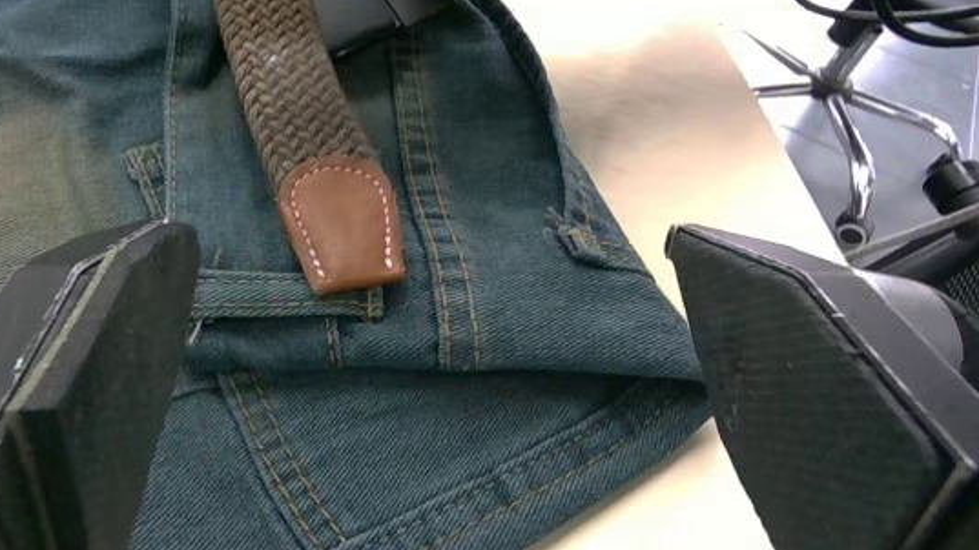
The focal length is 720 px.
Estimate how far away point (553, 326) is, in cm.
18.2
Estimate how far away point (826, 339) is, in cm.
7.0
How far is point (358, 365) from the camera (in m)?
0.176
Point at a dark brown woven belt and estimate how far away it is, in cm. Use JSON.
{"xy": [332, 188], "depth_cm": 18.7}
